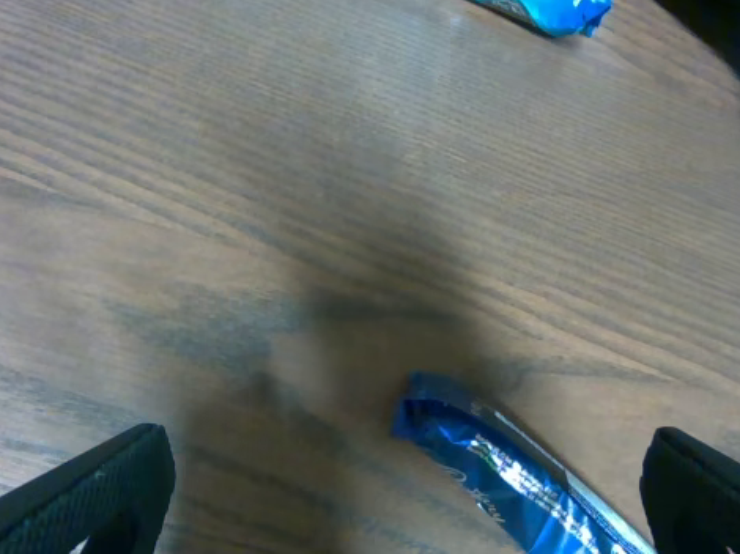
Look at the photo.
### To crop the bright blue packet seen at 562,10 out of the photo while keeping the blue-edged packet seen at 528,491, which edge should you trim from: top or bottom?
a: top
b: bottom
a

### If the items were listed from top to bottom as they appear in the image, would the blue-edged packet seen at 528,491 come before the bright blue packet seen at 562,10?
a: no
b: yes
a

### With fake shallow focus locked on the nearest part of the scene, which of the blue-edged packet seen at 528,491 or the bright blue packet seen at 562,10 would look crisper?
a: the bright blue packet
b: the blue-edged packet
b

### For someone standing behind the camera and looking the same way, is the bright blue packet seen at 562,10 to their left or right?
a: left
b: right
b

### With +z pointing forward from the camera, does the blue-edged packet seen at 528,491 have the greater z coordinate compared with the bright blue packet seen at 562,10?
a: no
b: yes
a

